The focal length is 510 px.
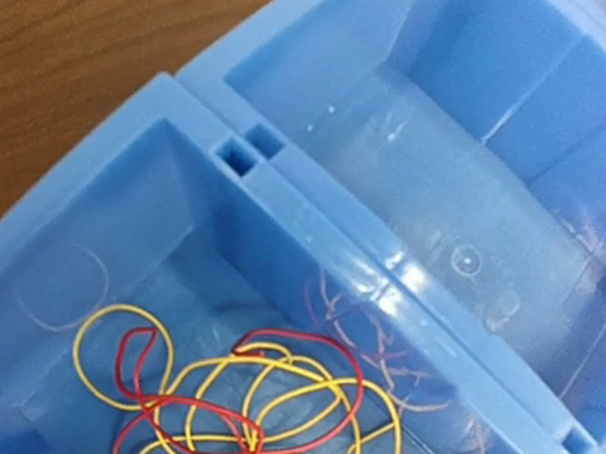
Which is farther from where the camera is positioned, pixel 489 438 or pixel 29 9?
pixel 29 9

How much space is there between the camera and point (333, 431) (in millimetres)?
222

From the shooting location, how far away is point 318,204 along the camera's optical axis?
0.144 meters

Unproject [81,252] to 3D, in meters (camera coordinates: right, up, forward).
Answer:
(-0.075, -0.008, 0.162)

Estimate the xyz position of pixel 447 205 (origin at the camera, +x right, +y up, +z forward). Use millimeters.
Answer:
(78, 12, 272)

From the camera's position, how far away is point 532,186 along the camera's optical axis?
0.906 feet

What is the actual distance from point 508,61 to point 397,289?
153 millimetres

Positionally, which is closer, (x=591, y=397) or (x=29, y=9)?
(x=591, y=397)

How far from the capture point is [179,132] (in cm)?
14.3

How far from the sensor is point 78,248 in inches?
6.19

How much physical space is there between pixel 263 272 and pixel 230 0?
7.46 inches

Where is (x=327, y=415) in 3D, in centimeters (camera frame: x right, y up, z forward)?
(1.2, -8.7, 22.7)

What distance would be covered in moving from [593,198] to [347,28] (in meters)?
0.157

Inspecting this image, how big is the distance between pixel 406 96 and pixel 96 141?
0.198 meters

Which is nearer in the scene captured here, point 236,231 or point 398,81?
point 236,231

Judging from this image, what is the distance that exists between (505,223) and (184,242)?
17.4 centimetres

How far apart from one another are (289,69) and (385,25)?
76 millimetres

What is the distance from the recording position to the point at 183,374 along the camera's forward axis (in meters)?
0.222

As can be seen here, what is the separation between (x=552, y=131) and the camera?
23.8 cm

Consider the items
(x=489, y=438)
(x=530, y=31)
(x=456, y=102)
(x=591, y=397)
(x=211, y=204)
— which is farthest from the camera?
(x=456, y=102)

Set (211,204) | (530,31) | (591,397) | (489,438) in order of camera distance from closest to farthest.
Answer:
(489,438) → (211,204) → (530,31) → (591,397)

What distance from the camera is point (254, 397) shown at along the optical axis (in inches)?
8.90

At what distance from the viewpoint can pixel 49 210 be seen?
13.1 centimetres
